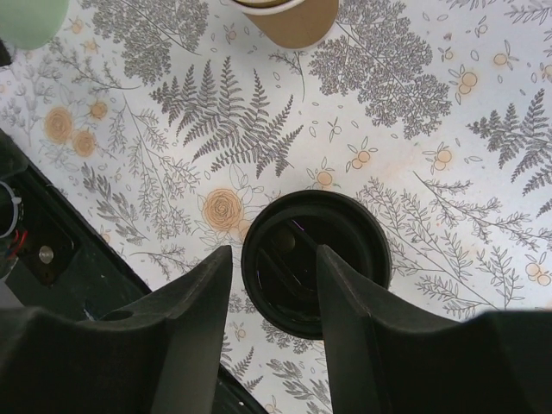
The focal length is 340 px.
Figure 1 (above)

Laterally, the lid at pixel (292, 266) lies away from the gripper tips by 0.4 inches right.
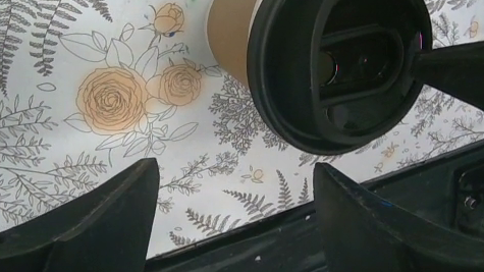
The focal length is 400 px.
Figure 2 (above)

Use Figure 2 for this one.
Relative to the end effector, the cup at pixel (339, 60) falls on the right.
